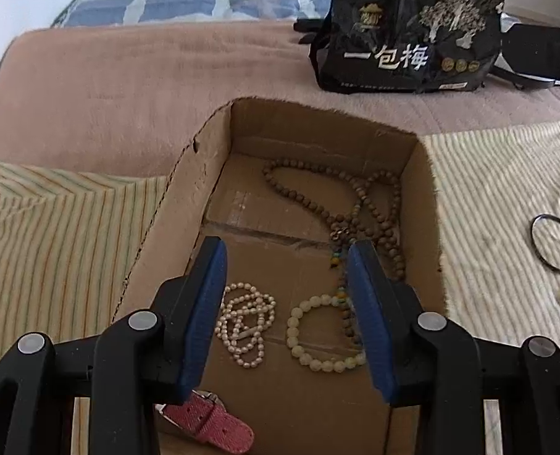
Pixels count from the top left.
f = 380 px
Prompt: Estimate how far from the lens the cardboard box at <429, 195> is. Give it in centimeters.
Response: It's about 25.5 centimeters away.

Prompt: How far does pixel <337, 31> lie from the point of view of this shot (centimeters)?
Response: 35.4 centimeters, roughly.

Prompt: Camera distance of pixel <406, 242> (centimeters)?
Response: I'd say 27.9 centimeters.

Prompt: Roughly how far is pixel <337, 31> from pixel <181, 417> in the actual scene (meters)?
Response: roughly 0.367 meters

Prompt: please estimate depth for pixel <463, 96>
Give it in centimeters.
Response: Roughly 44.1 centimeters.

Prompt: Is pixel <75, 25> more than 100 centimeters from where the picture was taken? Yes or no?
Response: no

